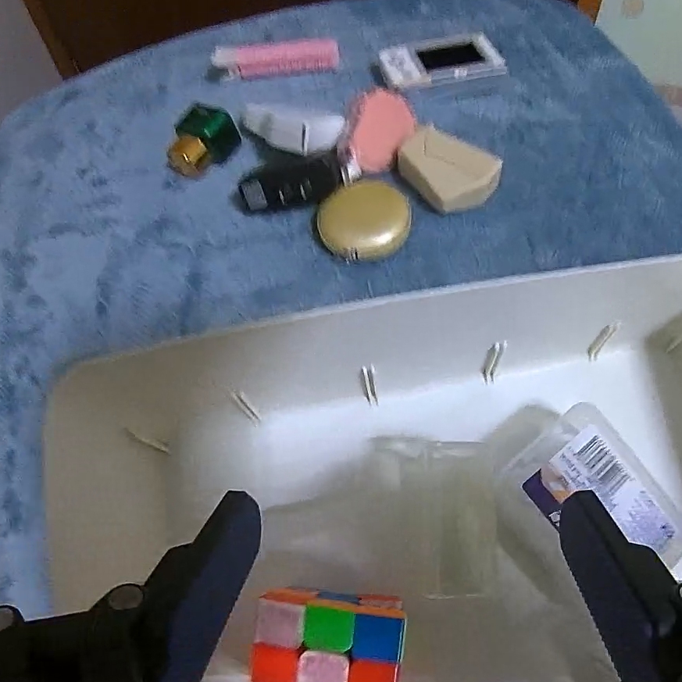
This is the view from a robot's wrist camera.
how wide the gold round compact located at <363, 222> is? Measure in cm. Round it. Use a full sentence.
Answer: The real width of the gold round compact located at <363, 222> is roughly 5 centimeters.
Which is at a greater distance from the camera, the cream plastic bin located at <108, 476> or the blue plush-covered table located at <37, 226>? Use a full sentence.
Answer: As for the cream plastic bin located at <108, 476> and the blue plush-covered table located at <37, 226>, the farther away is the blue plush-covered table.
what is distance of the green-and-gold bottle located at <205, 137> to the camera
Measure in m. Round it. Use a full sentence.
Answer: Measured from the camera, the green-and-gold bottle located at <205, 137> is 0.26 meters away.
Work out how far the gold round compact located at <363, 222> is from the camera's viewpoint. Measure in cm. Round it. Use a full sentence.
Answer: The z-distance from the camera to the gold round compact located at <363, 222> is 25 centimeters.
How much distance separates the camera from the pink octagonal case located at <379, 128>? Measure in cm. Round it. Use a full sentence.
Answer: Measured from the camera, the pink octagonal case located at <379, 128> is 27 centimeters away.
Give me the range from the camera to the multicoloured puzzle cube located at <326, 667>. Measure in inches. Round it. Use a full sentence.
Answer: The multicoloured puzzle cube located at <326, 667> is at a depth of 6 inches.
